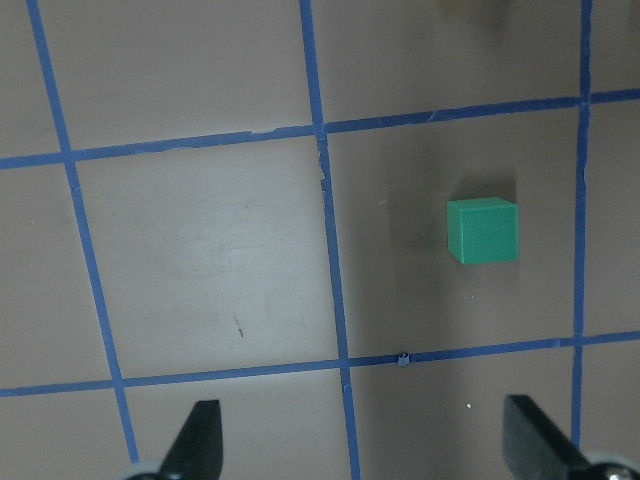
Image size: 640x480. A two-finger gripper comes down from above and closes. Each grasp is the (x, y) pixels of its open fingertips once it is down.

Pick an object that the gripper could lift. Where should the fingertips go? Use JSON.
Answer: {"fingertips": [[444, 257], [511, 196]]}

